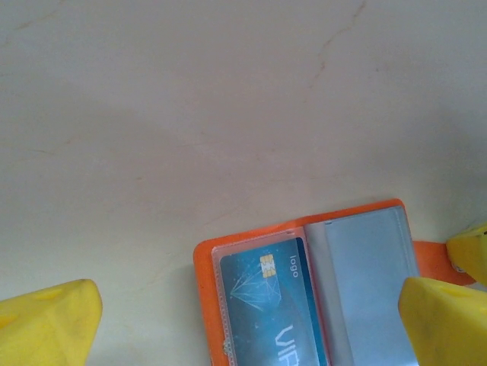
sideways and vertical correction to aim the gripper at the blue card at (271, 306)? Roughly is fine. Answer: 0 in to the right / 2 in down
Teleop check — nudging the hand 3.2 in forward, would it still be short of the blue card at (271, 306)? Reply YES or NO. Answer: NO
